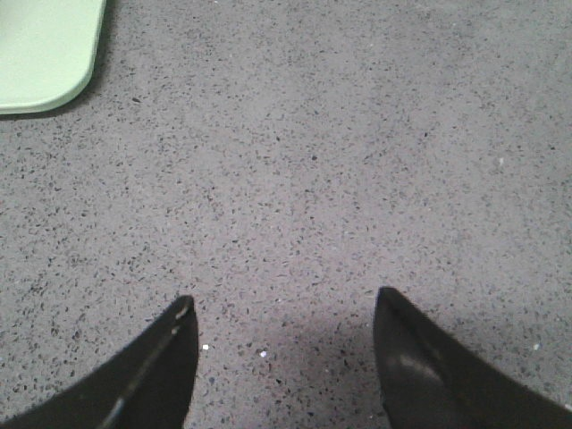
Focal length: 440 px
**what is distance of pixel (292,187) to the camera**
Somewhere near 26.1 cm.

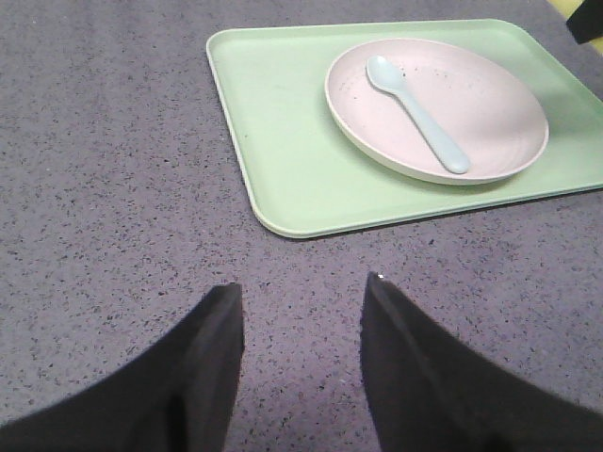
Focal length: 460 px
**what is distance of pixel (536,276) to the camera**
Somewhere near 33.6 cm.

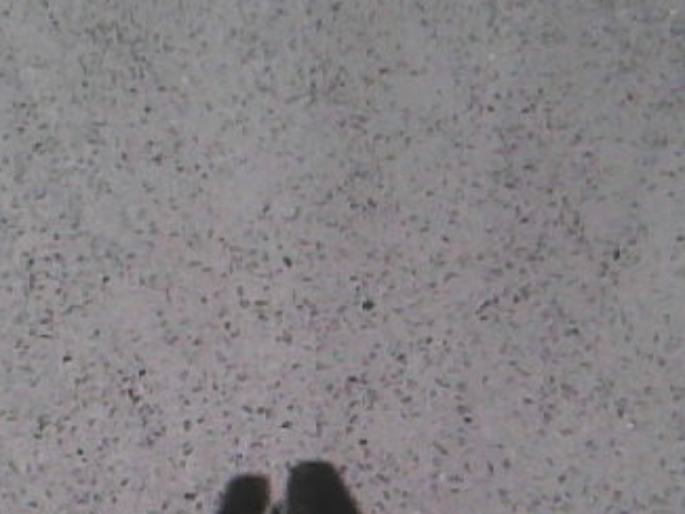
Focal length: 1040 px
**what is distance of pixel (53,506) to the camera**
Somewhere near 24.8 cm.

